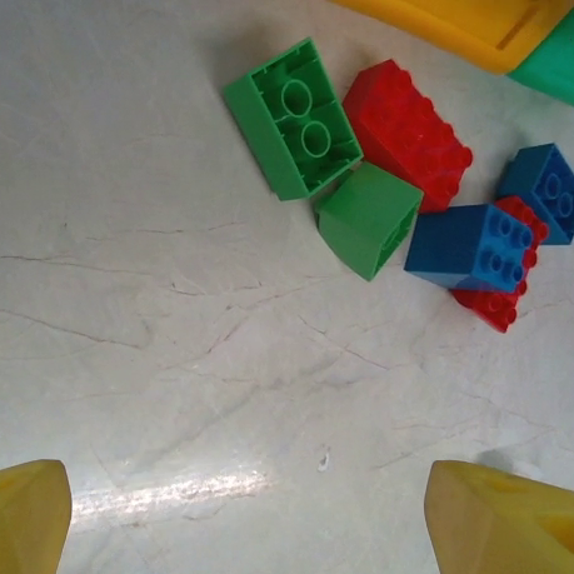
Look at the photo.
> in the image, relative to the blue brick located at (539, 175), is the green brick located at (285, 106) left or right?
left
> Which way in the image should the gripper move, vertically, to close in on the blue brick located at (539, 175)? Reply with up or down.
up
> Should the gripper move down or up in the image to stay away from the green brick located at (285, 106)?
down
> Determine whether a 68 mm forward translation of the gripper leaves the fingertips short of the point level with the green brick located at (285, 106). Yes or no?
yes
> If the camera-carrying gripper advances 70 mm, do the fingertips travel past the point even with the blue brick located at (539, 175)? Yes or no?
no
